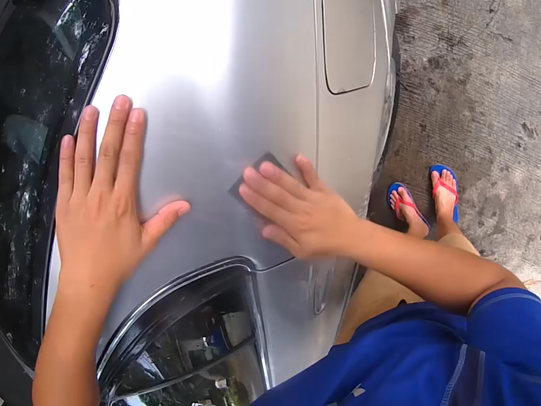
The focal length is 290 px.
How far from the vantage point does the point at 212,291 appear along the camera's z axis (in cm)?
41.4

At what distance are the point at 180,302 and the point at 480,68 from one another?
45.35 inches

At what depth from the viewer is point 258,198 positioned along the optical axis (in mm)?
345

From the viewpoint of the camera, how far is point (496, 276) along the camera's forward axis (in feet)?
0.906

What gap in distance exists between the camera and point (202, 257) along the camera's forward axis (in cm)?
36.5

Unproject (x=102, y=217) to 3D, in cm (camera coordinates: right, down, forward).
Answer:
(-15.6, 1.5, 23.8)

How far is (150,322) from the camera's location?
35.3 centimetres

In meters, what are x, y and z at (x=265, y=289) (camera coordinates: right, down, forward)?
(-0.009, 0.144, 0.469)

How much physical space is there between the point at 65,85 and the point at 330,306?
2.824 feet

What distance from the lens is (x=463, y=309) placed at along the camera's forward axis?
1.010 ft

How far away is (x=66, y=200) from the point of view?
0.228 m

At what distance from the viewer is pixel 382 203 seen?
127.7 centimetres

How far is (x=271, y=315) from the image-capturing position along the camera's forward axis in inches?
20.50

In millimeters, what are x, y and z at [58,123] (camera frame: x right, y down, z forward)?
(-222, -81, 235)
